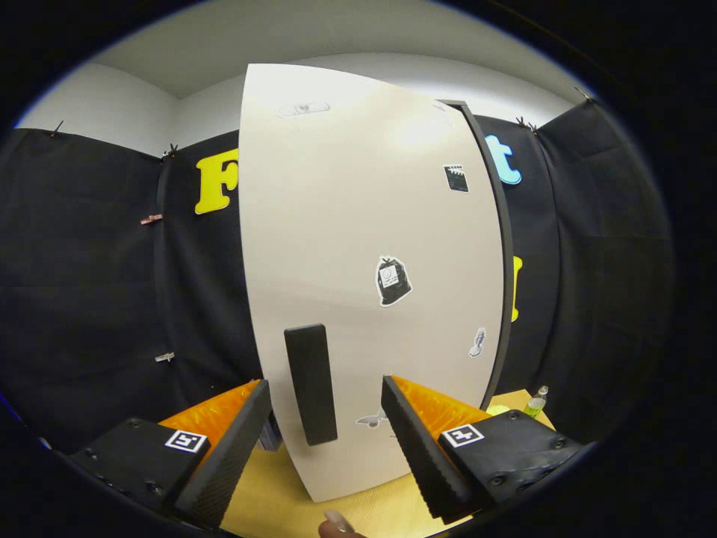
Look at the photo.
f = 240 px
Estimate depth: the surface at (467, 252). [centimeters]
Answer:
Around 29.7 centimeters
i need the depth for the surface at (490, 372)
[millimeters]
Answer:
Around 326 millimeters
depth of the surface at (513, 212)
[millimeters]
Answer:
Around 784 millimeters
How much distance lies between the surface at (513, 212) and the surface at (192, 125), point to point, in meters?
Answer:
Around 1.478 meters
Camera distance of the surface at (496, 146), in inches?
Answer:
Around 30.1 inches
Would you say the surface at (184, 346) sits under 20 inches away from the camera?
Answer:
No
